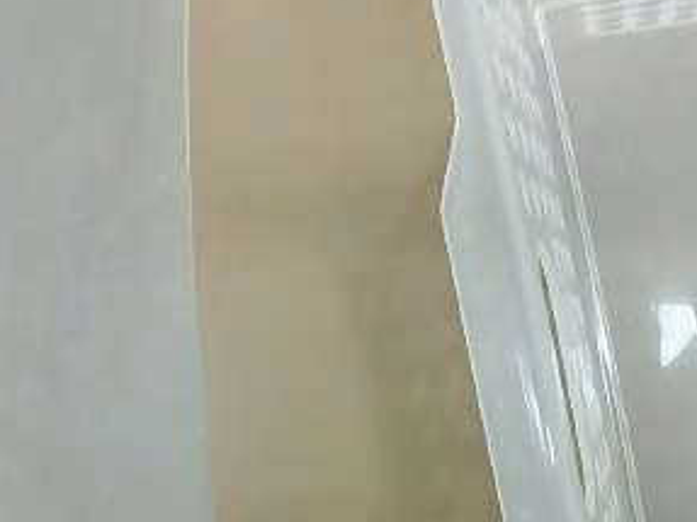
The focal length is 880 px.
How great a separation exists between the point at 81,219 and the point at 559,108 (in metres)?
1.04

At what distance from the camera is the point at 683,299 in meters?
0.21

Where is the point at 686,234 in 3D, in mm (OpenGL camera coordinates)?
(83, 8, -206)

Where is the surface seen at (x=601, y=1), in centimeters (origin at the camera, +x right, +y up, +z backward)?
(6.2, 6.8, -21.3)

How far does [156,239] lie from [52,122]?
244 millimetres

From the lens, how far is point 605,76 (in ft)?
0.70

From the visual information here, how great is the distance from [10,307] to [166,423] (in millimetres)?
299

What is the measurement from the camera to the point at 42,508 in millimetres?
1185

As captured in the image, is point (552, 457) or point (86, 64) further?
point (86, 64)

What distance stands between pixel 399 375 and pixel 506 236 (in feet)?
0.28

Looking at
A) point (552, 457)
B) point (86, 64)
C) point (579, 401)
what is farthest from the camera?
point (86, 64)

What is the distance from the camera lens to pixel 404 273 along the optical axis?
0.23 meters

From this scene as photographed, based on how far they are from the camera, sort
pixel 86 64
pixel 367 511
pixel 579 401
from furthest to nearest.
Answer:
pixel 86 64, pixel 367 511, pixel 579 401

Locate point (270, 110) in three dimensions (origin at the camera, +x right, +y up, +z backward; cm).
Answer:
(-2.2, 4.1, -24.0)

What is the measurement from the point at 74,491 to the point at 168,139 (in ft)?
1.63

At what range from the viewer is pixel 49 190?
1186mm

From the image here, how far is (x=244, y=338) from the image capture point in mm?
241

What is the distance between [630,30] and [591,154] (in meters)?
0.03

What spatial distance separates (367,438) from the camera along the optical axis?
23.0 cm

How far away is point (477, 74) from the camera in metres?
0.15

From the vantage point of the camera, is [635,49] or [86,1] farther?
[86,1]

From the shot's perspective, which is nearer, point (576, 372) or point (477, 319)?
point (477, 319)

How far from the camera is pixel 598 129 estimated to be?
213mm
